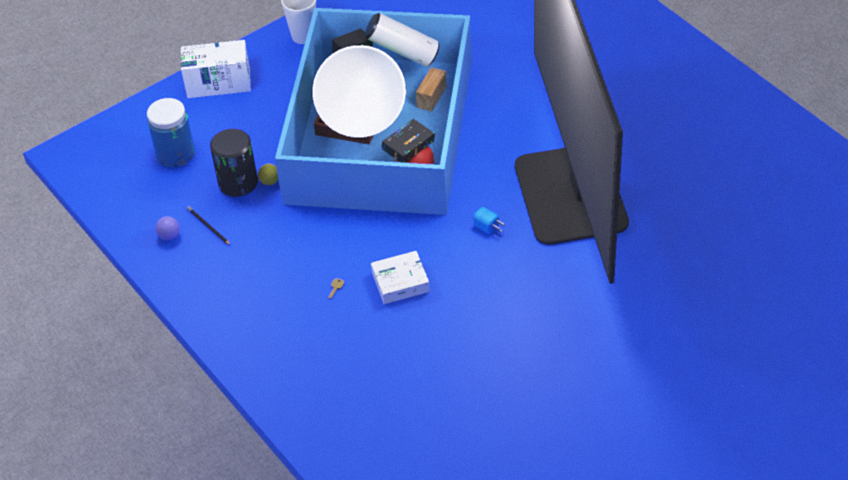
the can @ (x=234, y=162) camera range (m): 2.94
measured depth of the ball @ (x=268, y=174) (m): 3.00
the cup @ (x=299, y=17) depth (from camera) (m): 3.21
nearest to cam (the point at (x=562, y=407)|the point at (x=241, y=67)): point at (x=562, y=407)
